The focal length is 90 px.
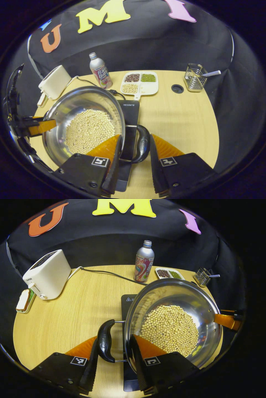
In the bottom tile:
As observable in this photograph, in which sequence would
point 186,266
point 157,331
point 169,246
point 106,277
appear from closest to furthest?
1. point 157,331
2. point 106,277
3. point 169,246
4. point 186,266

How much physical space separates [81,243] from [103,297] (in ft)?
1.24

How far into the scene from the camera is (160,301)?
0.23 metres

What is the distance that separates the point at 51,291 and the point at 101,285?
0.20 meters

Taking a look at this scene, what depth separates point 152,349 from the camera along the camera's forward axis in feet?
0.30

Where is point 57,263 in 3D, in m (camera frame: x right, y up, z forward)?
(-0.289, 0.162, 0.231)

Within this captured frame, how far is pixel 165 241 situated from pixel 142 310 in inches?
19.86

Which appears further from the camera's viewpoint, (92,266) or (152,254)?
(92,266)

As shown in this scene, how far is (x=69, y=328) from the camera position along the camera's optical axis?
19.5cm

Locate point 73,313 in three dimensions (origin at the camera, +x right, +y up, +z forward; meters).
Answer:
(-0.182, -0.054, 0.225)

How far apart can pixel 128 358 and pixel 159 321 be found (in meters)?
0.14

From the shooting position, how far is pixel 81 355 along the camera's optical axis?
68 mm

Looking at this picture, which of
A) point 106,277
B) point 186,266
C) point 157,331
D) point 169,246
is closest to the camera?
point 157,331

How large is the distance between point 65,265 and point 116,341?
0.41 metres

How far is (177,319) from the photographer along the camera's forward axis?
223 mm

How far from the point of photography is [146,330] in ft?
0.65

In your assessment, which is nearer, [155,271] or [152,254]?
[152,254]

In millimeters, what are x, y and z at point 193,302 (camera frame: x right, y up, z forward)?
(186, -11, 226)

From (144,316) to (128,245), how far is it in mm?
432

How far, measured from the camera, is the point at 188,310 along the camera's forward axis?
0.773 feet

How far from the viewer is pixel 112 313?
0.817ft

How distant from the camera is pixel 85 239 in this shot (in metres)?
0.31

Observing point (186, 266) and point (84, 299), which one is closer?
point (84, 299)
